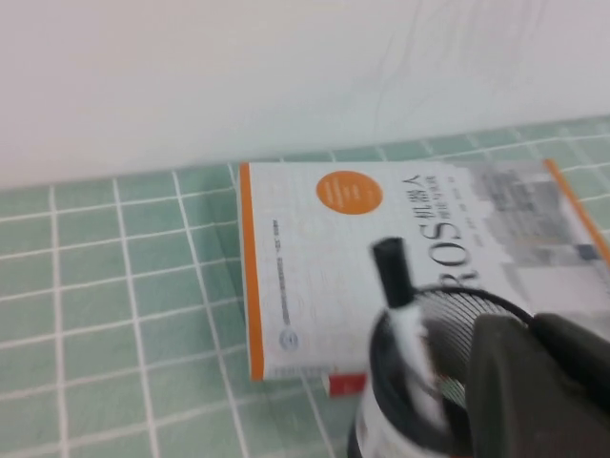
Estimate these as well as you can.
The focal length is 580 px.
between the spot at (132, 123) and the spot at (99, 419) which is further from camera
the spot at (132, 123)
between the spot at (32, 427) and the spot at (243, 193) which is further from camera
the spot at (243, 193)
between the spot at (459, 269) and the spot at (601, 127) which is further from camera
the spot at (601, 127)
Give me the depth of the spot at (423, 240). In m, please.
~0.448 m
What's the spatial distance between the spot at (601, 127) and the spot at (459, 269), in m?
~0.319 m
